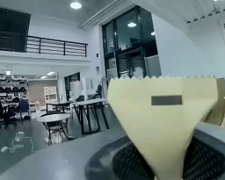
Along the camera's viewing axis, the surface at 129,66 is 20 ft out.
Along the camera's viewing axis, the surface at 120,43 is 21 ft out.
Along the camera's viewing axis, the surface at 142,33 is 17 ft out.
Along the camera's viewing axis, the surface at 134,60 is 19 ft out.
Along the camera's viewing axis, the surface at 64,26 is 24 ft out.
